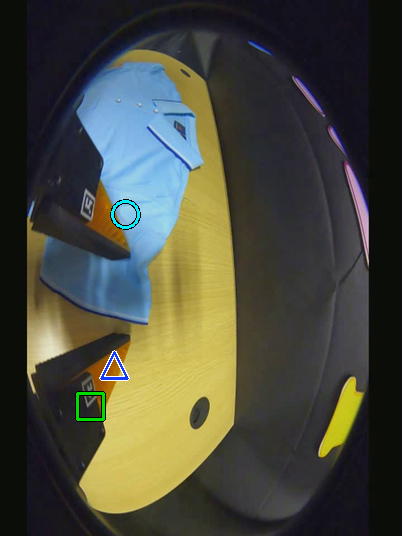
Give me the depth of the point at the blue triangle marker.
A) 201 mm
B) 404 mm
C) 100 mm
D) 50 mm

C

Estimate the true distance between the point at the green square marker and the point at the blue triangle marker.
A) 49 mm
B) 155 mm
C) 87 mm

A

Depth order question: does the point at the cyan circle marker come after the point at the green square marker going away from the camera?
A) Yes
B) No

A

